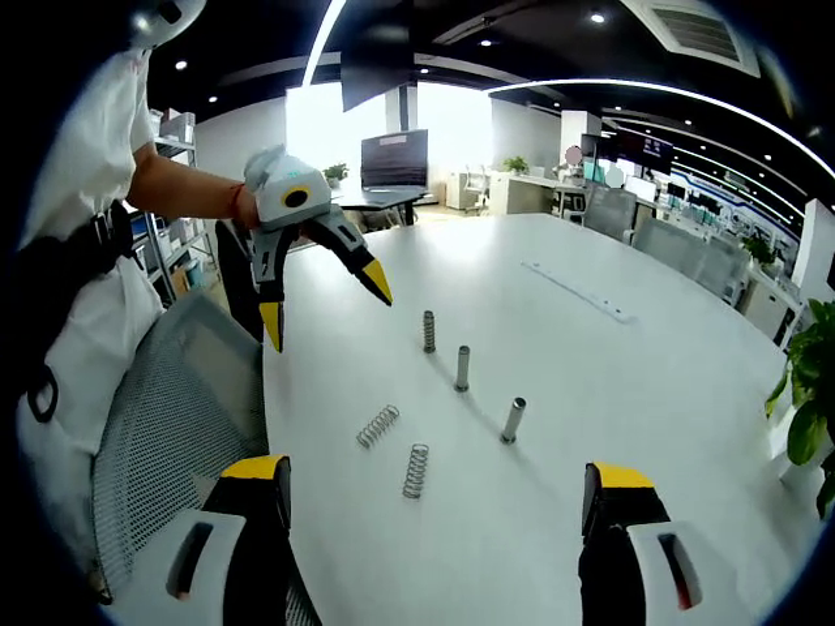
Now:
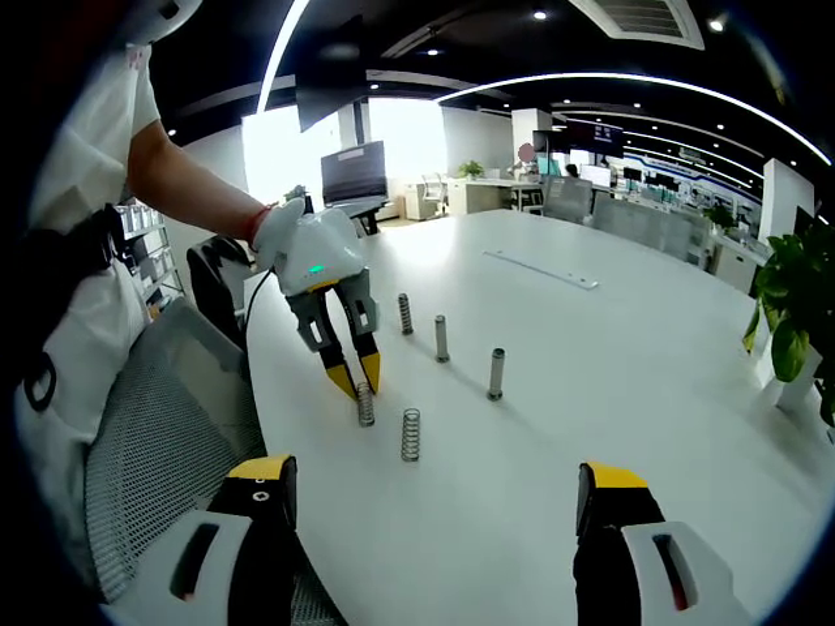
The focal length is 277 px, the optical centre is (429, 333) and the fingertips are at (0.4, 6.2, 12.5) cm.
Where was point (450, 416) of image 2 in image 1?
[459, 455]
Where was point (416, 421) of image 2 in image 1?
[424, 458]
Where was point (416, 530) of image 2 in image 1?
[407, 564]
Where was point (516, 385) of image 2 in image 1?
[532, 430]
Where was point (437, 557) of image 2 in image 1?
[422, 592]
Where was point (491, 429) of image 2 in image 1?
[500, 474]
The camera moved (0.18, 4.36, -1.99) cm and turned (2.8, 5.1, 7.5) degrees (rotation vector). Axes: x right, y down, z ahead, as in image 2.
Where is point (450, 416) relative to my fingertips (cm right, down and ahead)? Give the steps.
In image 1: (459, 455)
Lens distortion: too large to triangulate
Depth by eye ≈ 26.4 cm
Right of the camera ≈ 2.1 cm
Down from the camera ≈ 8.2 cm
Offset = (right, down, depth) - fingertips = (2.1, 8.2, 26.4) - (0.4, 6.2, 12.5) = (1.7, 2.0, 13.9) cm
Is that point where the fingertips would close? no
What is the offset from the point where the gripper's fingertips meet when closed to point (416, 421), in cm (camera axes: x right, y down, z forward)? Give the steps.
In image 1: (424, 458)
Lens distortion: too large to triangulate
Depth by eye ≈ 25.7 cm
Right of the camera ≈ -1.2 cm
Down from the camera ≈ 8.5 cm
Offset = (right, down, depth) - fingertips = (-1.2, 8.5, 25.7) - (0.4, 6.2, 12.5) = (-1.6, 2.3, 13.2) cm
Is that point where the fingertips would close? no
